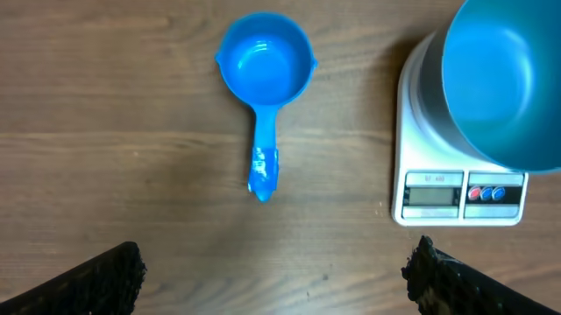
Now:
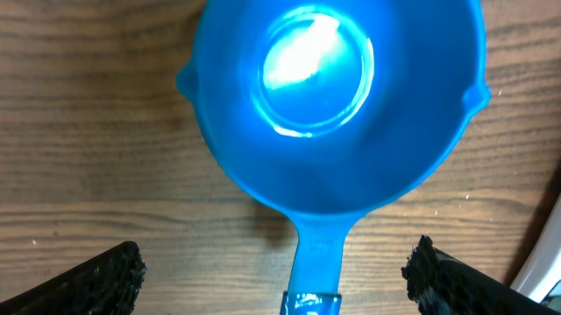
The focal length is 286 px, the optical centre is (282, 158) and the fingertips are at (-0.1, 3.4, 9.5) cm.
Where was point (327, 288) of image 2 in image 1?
[270, 145]
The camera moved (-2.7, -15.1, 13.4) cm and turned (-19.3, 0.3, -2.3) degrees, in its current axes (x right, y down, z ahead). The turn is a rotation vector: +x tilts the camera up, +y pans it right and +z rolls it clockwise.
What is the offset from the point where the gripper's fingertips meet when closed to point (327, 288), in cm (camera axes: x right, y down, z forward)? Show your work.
Match in image 1: (270, 145)
Lens distortion: small
Corrected for the turn = (270, 145) rotated by (19.3, -0.3, 2.3) degrees = (270, 42)
Shift in y = 42 - 288 = -246 px
Pixels from centre = 42 - 158 = -116 px
Depth = (focal length * move down - pixels from centre * move ahead) / shift = (286 * (-15.1) - (-116) * 13.4) / (-246) = (-4318.6 - (-1554.4)) / (-246) = -2764.2 / (-246) = 11.2 cm
Right of the camera = (x - centre x) * depth / focal length = (327 - 282) * 11.2 / 286 = 1.8 cm
Down from the camera = (y - centre y) * depth / focal length = (288 - 158) * 11.2 / 286 = 5.1 cm
From the fingertips = (right, down, depth) - fingertips = (1.8, 5.1, 11.2) - (-0.1, 3.4, 9.5) = (1.9, 1.7, 1.7) cm
Between the fingers? no
